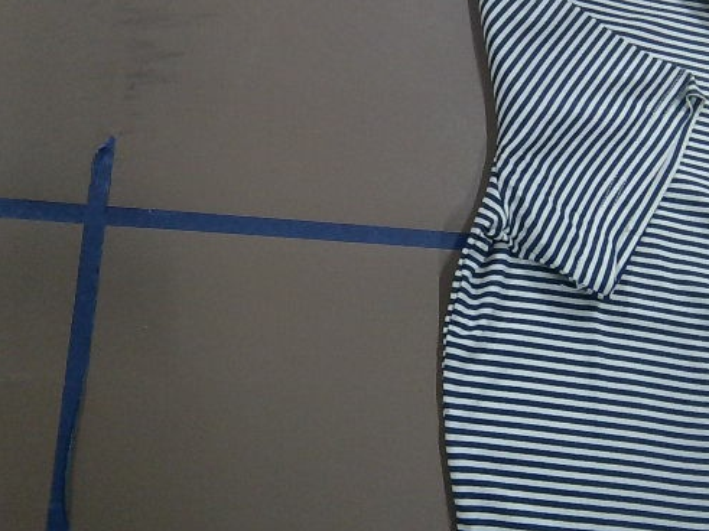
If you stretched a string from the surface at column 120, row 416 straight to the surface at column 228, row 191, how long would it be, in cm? 12.3 centimetres
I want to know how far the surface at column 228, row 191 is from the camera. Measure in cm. 35.3 centimetres
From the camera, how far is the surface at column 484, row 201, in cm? 37.4 centimetres
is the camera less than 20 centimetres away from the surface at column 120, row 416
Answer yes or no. no
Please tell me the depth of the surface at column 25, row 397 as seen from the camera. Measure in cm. 31.5 centimetres
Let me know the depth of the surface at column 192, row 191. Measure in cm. 35.0 centimetres
